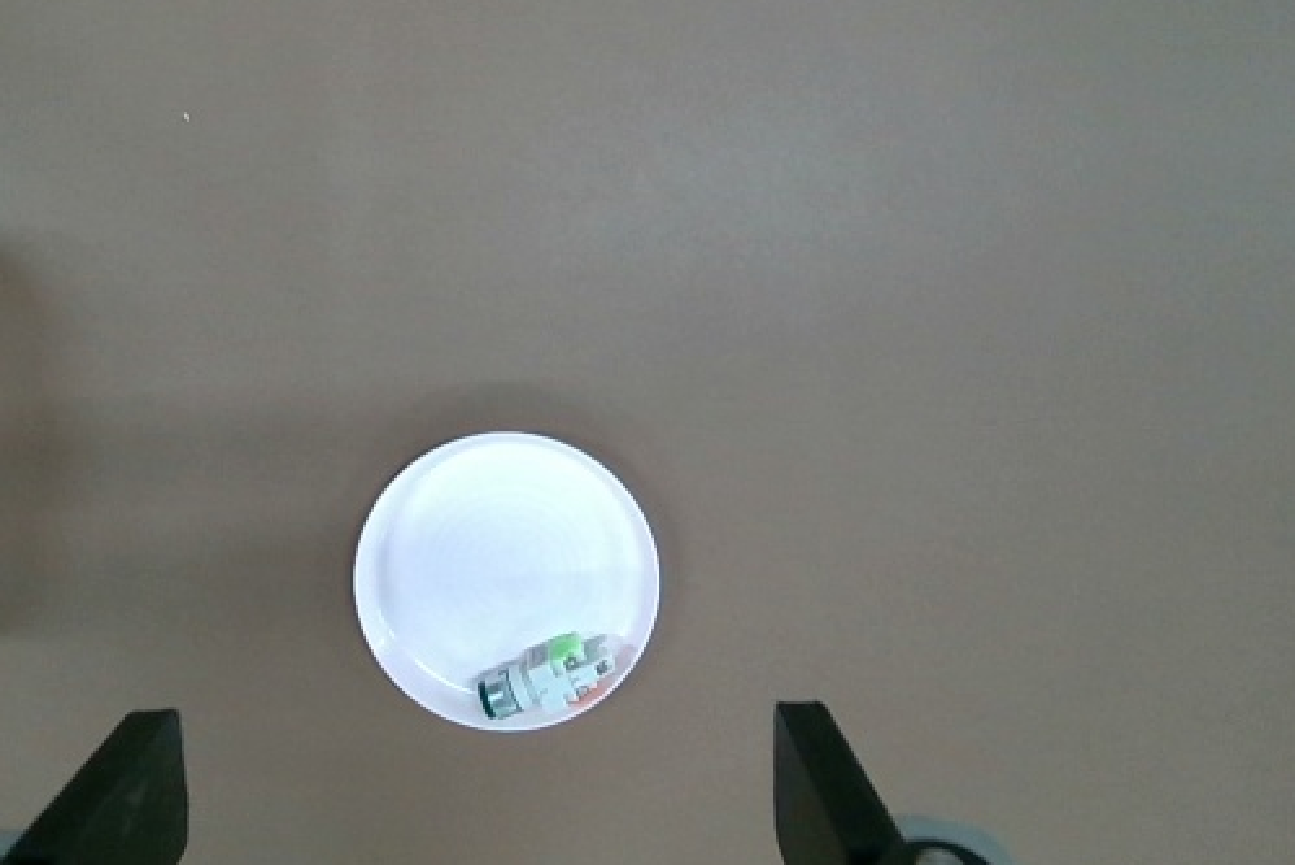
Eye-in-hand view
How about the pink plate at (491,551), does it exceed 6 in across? yes
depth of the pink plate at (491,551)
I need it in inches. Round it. Approximately 24 in.
